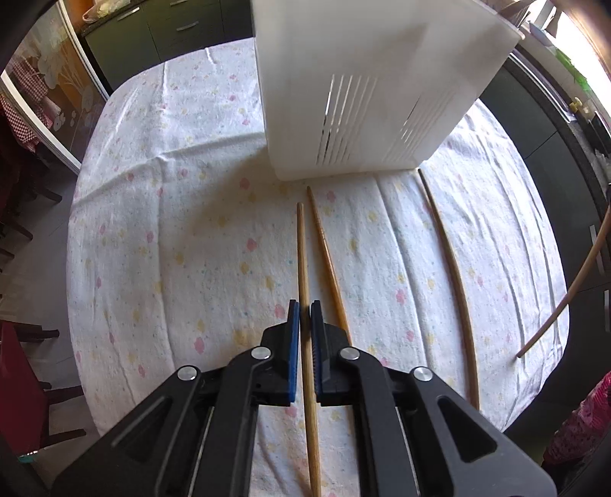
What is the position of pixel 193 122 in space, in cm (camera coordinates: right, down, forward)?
(-10.9, -12.6, 19.0)

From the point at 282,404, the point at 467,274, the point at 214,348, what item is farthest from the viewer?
the point at 467,274

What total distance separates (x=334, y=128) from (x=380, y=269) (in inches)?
3.90

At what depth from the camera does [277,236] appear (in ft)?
0.53

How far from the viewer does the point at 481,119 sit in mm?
229

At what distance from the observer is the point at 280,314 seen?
0.15 metres

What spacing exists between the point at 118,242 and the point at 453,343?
0.941ft

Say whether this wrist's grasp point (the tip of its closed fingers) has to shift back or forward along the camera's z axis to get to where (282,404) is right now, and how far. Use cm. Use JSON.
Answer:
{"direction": "back", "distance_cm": 6.7}

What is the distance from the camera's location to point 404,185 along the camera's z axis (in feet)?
0.59

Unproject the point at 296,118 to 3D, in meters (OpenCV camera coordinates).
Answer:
(-0.003, -0.070, 0.111)

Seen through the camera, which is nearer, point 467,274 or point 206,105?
point 467,274

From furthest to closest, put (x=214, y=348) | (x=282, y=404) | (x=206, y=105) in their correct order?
(x=206, y=105) > (x=214, y=348) > (x=282, y=404)

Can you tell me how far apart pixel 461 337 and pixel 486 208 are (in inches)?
5.23

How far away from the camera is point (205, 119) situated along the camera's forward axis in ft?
0.63

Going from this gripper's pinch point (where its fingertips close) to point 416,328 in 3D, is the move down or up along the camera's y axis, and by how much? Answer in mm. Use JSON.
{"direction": "down", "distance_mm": 22}

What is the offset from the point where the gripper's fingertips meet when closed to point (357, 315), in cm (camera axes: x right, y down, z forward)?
(3.7, 0.9, 2.0)

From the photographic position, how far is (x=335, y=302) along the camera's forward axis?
152 millimetres

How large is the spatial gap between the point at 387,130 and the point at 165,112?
22.8 cm

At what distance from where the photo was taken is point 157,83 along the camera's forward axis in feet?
0.70

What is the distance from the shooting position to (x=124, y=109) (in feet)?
0.65

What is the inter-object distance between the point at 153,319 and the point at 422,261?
8.10 inches

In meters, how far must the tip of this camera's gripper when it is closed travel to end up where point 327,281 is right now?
0.03

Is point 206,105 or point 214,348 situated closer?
point 214,348

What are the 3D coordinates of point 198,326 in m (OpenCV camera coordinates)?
(-0.071, 0.051, 0.142)

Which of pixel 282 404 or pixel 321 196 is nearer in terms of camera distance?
pixel 282 404

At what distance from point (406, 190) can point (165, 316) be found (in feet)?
0.70

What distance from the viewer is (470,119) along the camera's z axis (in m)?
0.22
